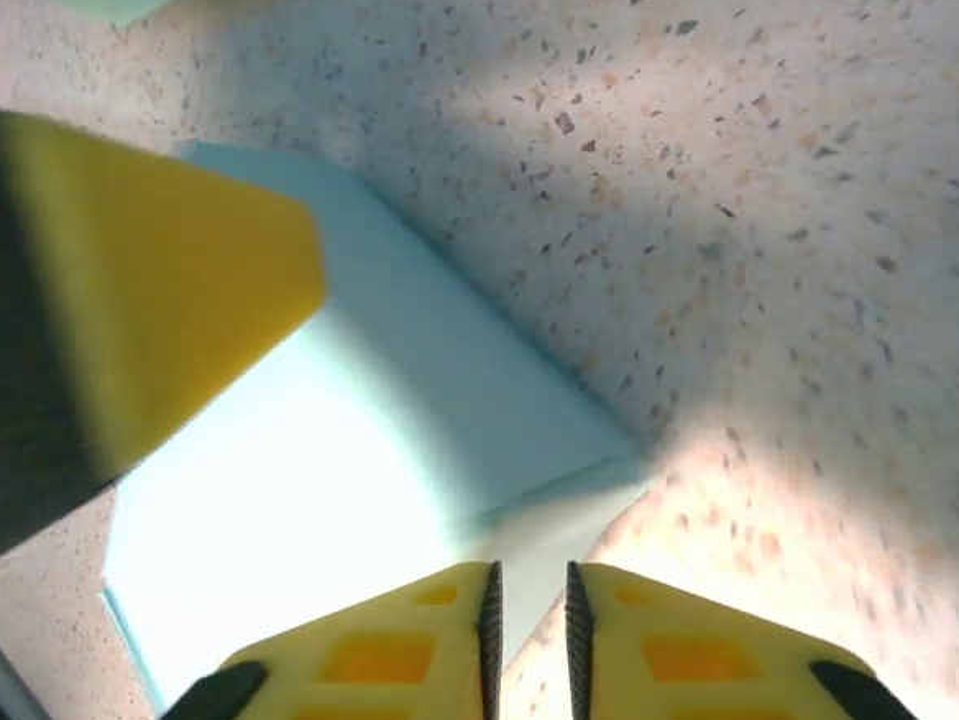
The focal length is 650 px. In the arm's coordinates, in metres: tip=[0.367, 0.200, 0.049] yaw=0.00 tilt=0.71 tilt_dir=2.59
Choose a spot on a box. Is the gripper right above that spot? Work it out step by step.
Box: at (555, 521)
Going straight down, the gripper lands at: (657, 512)
Gap right in the picture ≈ -0.010 m
Gap up in the picture ≈ 0.002 m
Picture right, in the arm's axes = (cos(yaw), sin(yaw)) = (cos(0.00), sin(0.00)) = (1.000, 0.000)
Picture up, in the arm's axes = (-sin(yaw), cos(yaw)) = (0.000, 1.000)
Move = gap right · picture right + gap up · picture up = -0.010 · (1.000, 0.000) + 0.002 · (0.000, 1.000) = (-0.010, 0.002) m
Goal = tip + move = (0.367, 0.200) + (-0.010, 0.002) = (0.357, 0.202) m
Distance to move = √((-0.010)² + 0.002²) = 0.010 m
Lined up (within 0.02 m)? 0.010 < 0.02, so yes
